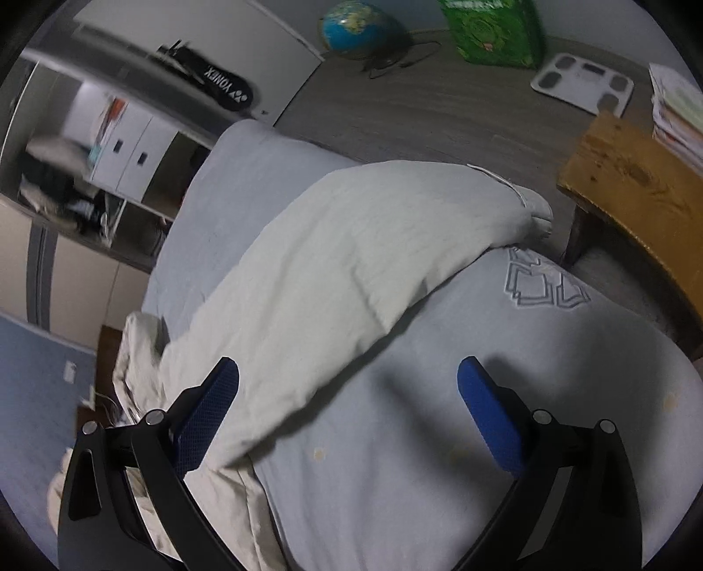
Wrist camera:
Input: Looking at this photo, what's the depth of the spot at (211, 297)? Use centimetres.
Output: roughly 30.5 cm
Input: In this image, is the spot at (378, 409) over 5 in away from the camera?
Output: yep
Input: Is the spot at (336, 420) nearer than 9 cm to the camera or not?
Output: nope
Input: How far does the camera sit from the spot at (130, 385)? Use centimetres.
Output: roughly 41.6 cm
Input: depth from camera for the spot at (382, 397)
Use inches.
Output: roughly 6.6 in
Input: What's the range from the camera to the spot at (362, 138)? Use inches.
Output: roughly 37.6 in
